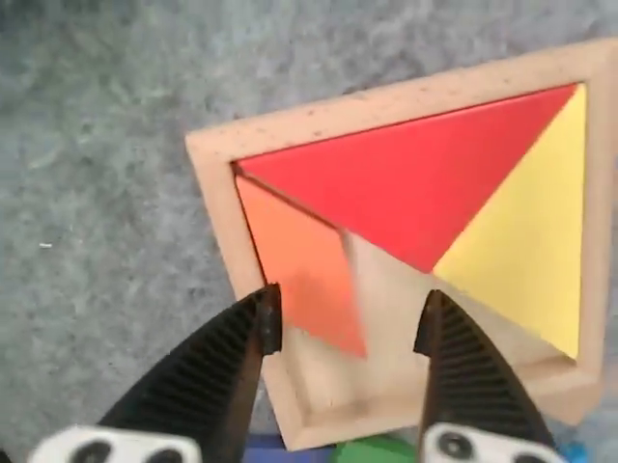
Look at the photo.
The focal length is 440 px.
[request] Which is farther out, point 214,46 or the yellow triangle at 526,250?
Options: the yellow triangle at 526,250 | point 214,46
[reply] the yellow triangle at 526,250
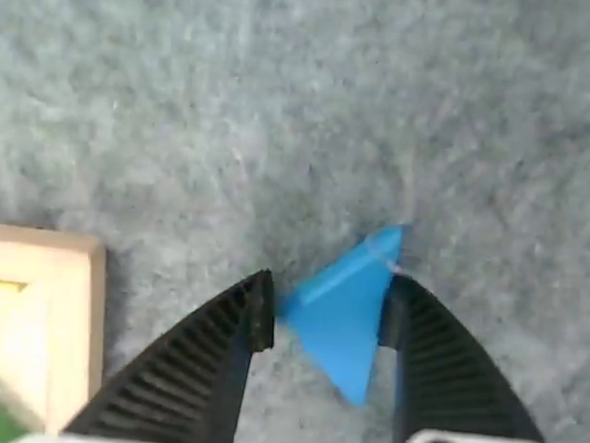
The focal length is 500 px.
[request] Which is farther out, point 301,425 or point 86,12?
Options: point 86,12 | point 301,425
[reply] point 301,425
